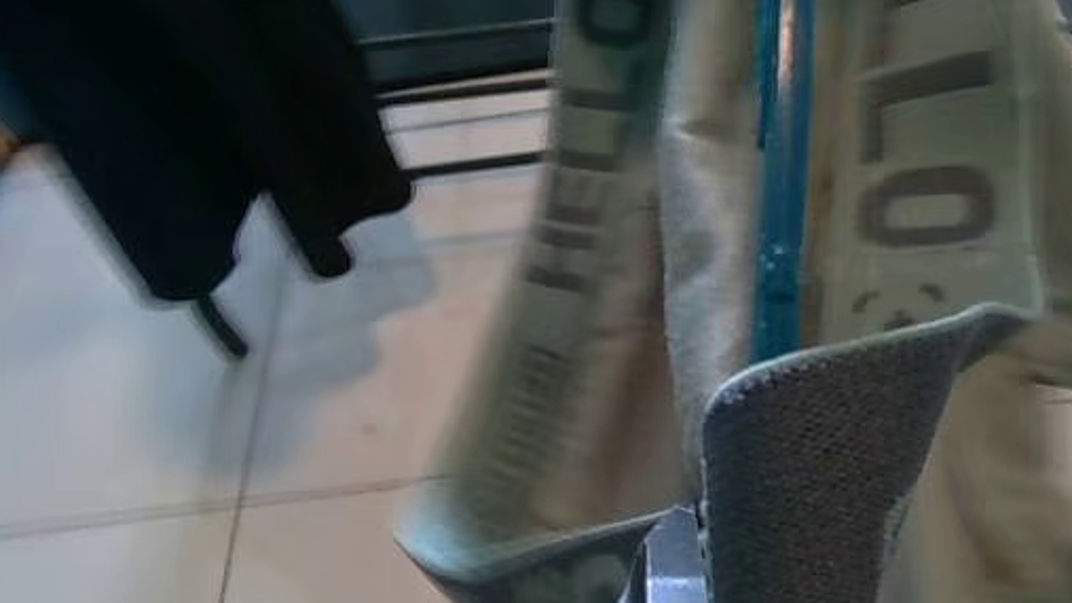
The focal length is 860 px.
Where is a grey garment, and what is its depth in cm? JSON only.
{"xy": [819, 439], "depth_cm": 5.9}
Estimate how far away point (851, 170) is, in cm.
11.0
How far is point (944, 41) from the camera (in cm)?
11.1
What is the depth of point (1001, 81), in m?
0.10
